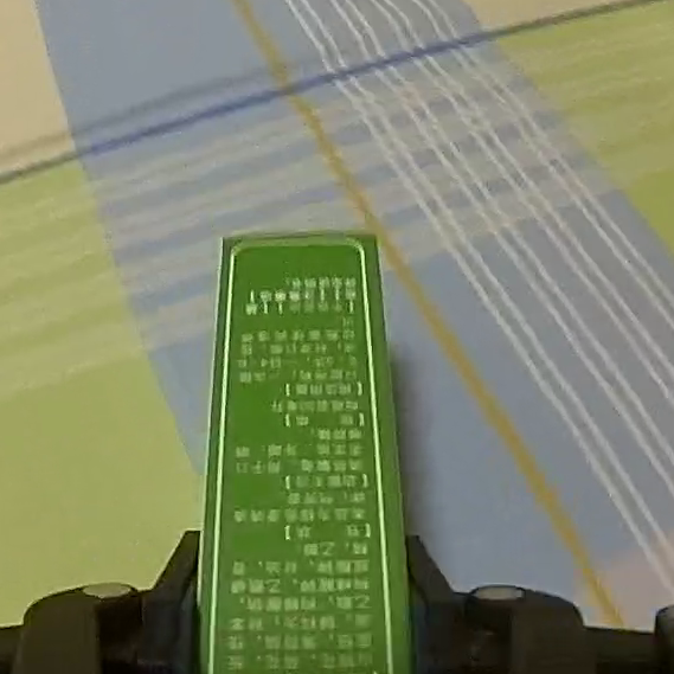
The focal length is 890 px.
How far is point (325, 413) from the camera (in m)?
0.138
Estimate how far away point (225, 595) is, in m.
0.119
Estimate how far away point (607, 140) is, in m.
0.260
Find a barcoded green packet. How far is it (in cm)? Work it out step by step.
Position in the image: (303, 526)
Edge pixels: (205, 516), (402, 516)
Size in the image = 402 - 205 = 197 px
Real size: about 2.8 cm
Distance = focal length * real size / size in the image = 890 * 2.8 / 197 = 12.6 cm
